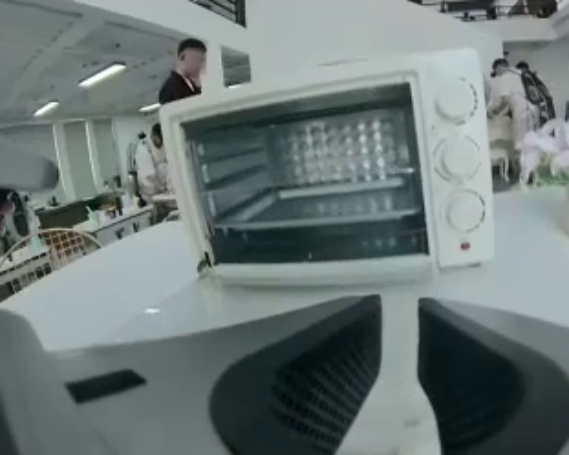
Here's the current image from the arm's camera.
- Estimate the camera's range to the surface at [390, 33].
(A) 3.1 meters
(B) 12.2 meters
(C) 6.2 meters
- (A)
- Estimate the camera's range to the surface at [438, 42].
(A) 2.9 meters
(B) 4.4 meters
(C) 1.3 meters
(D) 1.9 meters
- (A)
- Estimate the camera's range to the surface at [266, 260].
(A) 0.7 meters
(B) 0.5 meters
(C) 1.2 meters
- (B)
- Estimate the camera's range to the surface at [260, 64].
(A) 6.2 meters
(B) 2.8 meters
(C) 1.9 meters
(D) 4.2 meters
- (D)
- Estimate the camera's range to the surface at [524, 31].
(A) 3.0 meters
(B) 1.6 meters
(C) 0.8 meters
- (A)
